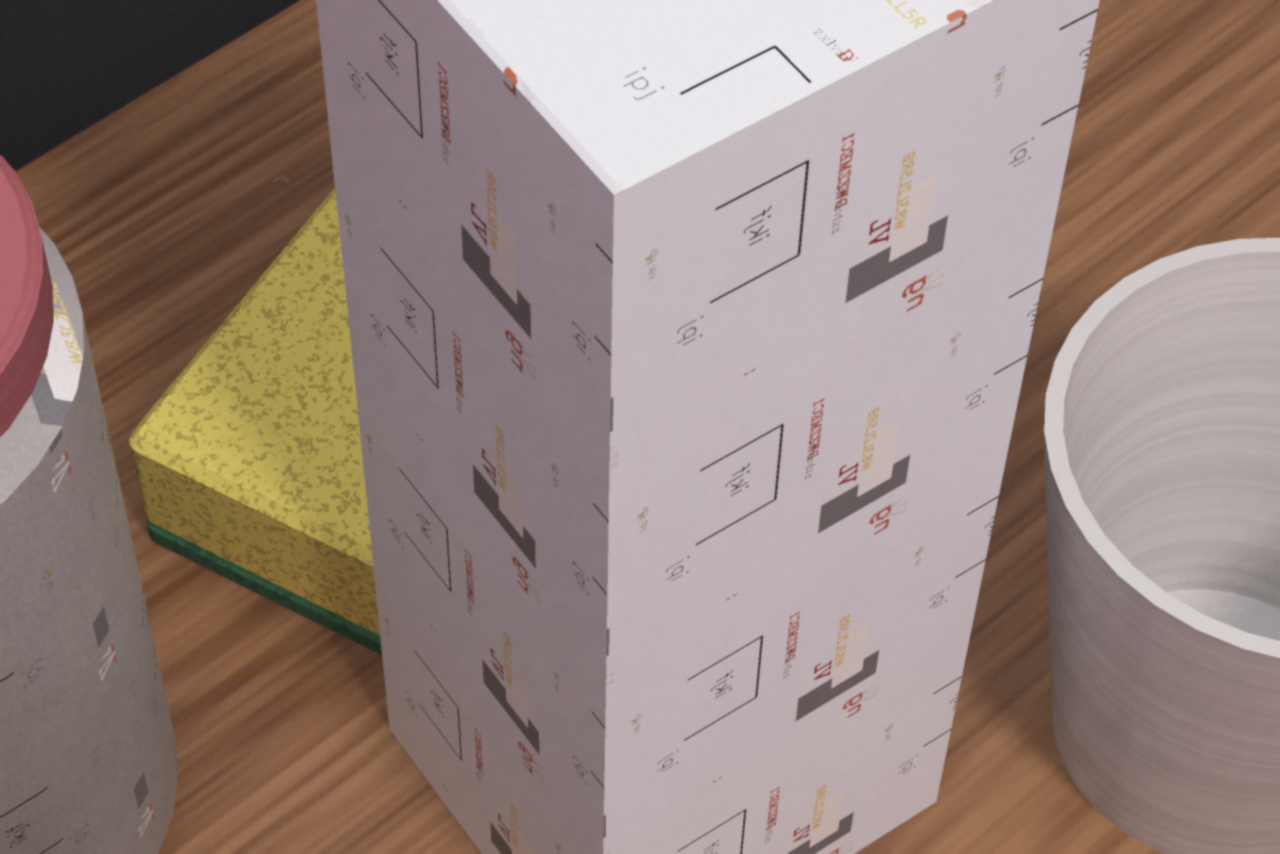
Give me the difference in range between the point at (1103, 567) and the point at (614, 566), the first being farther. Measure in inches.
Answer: 2.5 inches.
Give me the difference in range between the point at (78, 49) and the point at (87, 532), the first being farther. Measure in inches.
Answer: 22.0 inches.
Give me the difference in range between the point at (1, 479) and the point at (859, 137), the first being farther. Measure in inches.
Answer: 2.1 inches.
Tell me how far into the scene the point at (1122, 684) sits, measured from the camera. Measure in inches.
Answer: 18.7 inches.
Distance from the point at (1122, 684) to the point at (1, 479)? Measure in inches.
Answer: 7.4 inches.
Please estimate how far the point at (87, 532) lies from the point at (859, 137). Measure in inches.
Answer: 5.7 inches.
